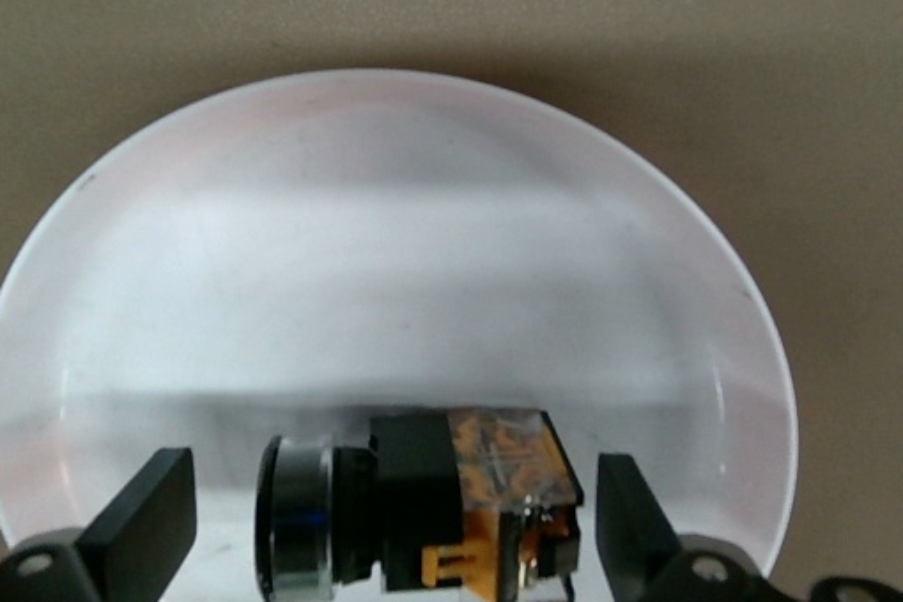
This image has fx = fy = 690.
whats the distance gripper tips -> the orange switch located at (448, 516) That's about 28 mm.
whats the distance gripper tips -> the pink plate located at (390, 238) That's about 56 mm.
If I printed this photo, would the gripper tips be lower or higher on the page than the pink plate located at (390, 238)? In the photo, the gripper tips appear lower than the pink plate located at (390, 238).
